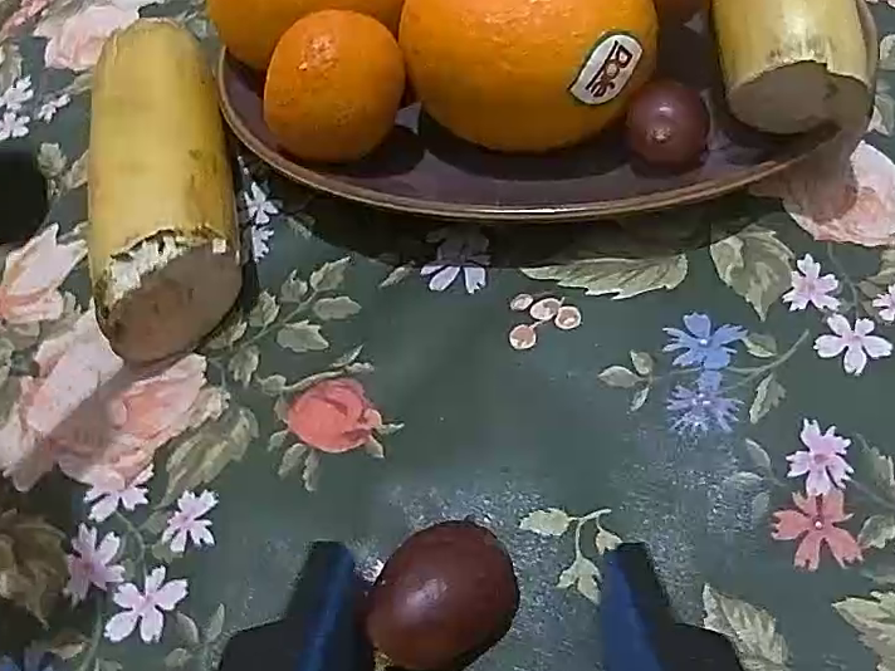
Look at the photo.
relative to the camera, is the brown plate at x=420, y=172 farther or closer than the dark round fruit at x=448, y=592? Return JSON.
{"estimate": "farther"}
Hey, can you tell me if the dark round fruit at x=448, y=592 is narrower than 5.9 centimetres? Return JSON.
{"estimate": true}
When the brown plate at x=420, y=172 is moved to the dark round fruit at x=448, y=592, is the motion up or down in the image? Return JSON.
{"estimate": "down"}
